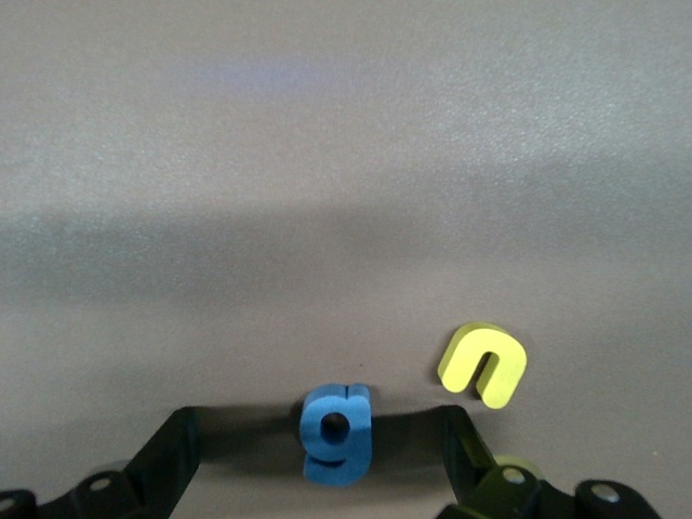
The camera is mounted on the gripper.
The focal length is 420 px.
- how far away is the blue letter seen at [335, 434] from the camera in this shot
Measure in centimeters. Return JSON.
- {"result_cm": 14.0}
- What is the depth value of the yellow lowercase letter seen at [504, 374], in centimeters? Return JSON.
- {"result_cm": 13.2}
- I'd like the distance from the camera to point [505, 249]. Measure in centimeters. Return JSON.
- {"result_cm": 13.3}
- From this vantage point, how far off is point [572, 245], in centimeters? Return JSON.
- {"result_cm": 13.3}
- How much distance separates the camera from point [52, 37], in centimeters? Return JSON.
- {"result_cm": 12.5}
- Depth reading at point [298, 360], in centimeters? Return JSON.
- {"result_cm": 13.9}
